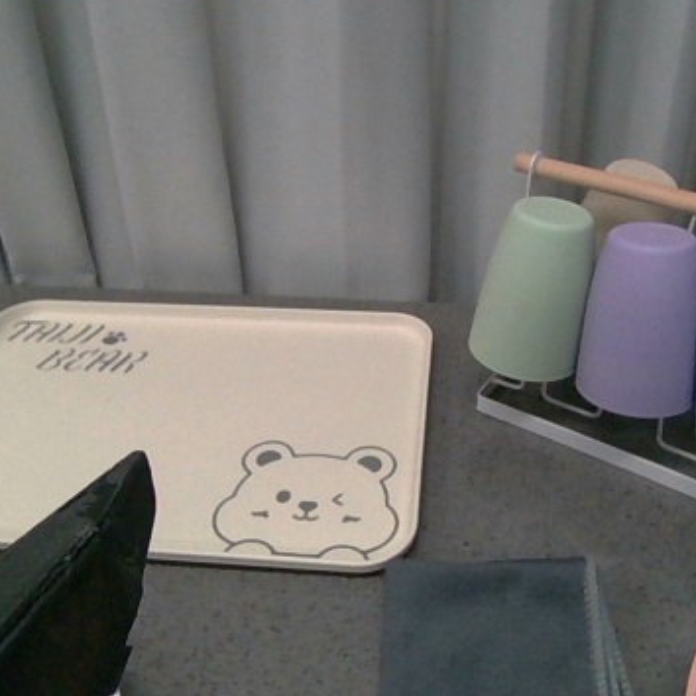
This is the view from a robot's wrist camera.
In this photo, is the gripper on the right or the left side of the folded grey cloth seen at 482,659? left
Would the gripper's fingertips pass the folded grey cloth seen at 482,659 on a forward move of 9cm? no
